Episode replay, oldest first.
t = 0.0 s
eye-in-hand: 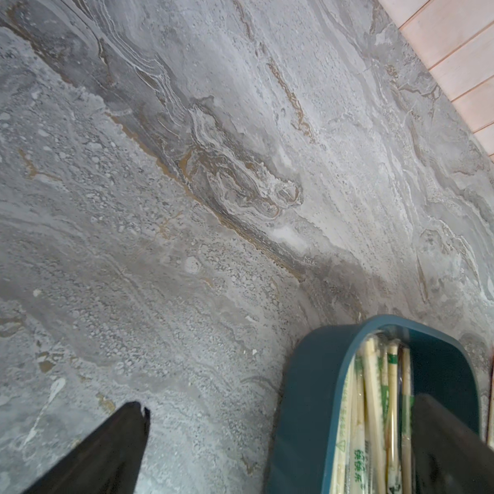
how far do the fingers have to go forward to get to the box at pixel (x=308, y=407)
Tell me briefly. Around 4.2 centimeters forward.
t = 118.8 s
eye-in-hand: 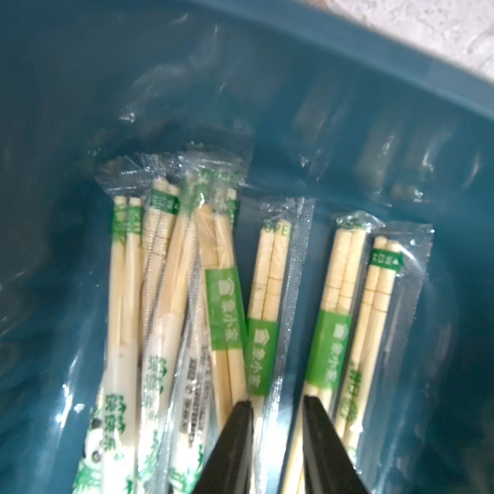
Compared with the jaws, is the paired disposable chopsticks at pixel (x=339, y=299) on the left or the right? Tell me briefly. Pretty sure it's right.
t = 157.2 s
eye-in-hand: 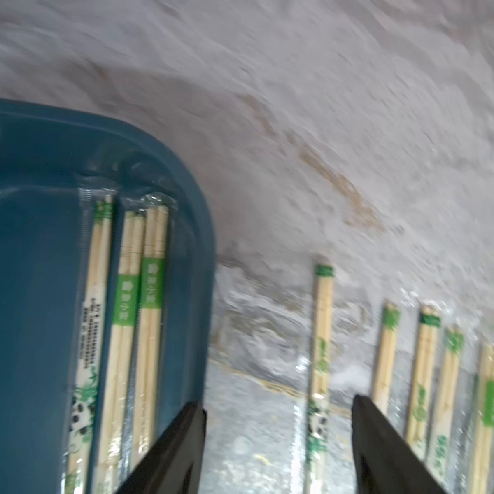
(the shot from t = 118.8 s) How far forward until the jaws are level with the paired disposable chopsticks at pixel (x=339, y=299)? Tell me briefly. Close to 2.0 centimeters.
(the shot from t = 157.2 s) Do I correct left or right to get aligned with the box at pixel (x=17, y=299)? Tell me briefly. Left!
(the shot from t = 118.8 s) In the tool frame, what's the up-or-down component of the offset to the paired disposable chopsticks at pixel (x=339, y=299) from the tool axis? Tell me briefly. Approximately 2.9 centimeters up.
